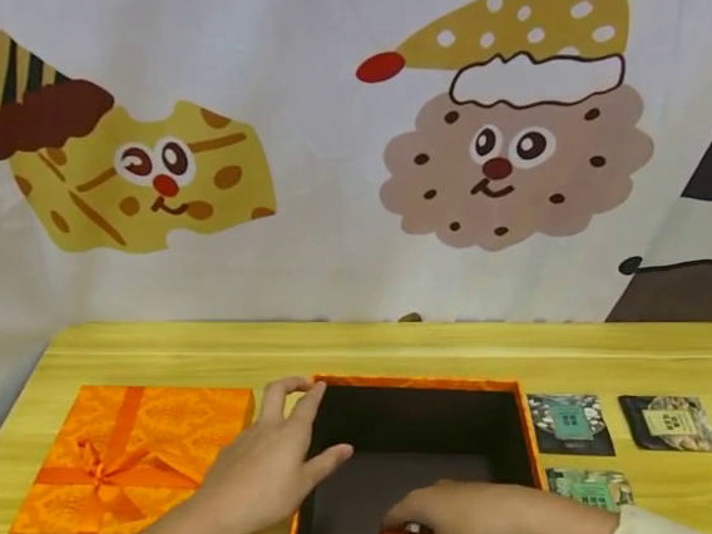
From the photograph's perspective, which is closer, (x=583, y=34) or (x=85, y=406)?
(x=583, y=34)

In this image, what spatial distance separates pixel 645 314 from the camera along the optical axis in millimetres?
790

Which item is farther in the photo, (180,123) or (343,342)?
(343,342)

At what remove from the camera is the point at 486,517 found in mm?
373

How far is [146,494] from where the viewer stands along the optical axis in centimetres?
51.6

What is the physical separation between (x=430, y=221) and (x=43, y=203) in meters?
0.416

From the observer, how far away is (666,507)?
1.839ft

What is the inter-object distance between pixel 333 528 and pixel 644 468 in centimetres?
33.2

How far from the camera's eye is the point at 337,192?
0.625 metres

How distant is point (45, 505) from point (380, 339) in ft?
1.419

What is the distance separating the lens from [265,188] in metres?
0.627

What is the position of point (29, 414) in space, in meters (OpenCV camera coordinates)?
(-0.368, 0.182, 0.633)

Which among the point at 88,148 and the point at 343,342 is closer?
the point at 88,148

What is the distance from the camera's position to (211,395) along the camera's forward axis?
24.77 inches

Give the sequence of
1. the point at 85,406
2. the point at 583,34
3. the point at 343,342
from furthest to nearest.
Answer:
the point at 343,342, the point at 85,406, the point at 583,34

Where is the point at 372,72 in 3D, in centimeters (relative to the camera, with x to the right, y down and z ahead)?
(1.4, -18.5, 54.1)

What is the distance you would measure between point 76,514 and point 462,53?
1.832 ft

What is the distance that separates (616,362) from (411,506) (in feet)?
1.403

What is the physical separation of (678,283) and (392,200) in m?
0.399

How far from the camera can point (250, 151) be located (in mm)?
594

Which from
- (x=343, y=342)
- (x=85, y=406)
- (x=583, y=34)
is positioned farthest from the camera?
(x=343, y=342)

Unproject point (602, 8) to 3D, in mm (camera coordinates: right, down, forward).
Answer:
(200, -230, 517)

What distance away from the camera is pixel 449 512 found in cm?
39.6
